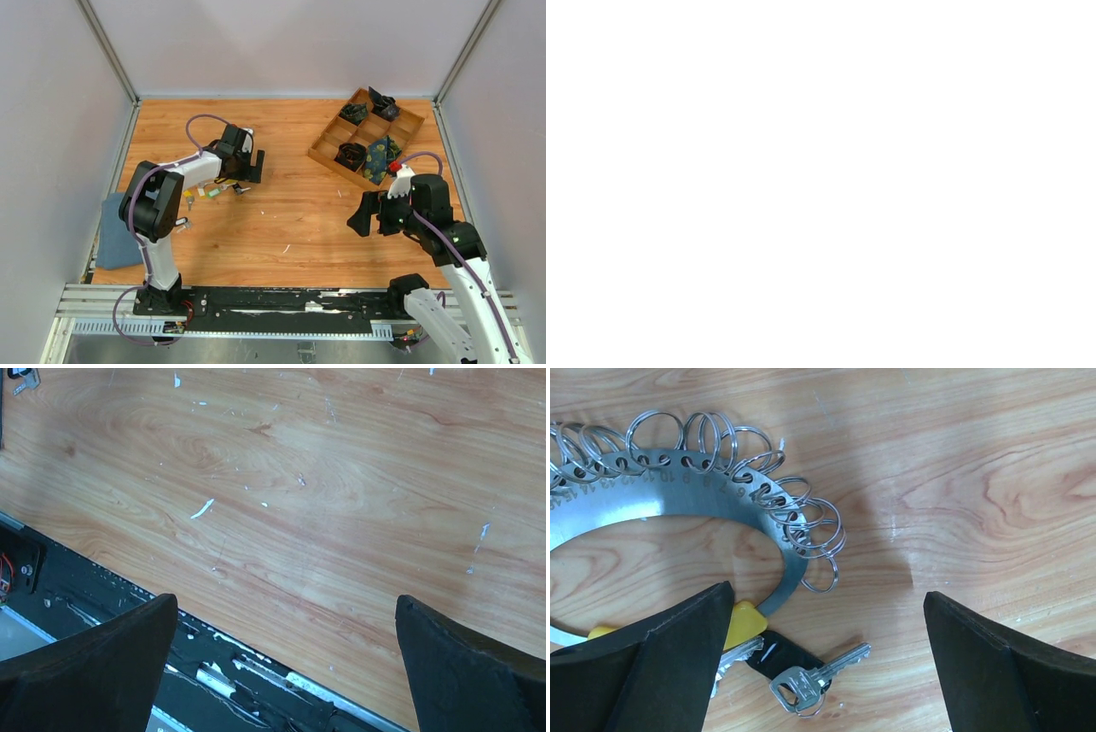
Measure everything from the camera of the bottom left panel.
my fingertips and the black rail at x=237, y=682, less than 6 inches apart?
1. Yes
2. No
2
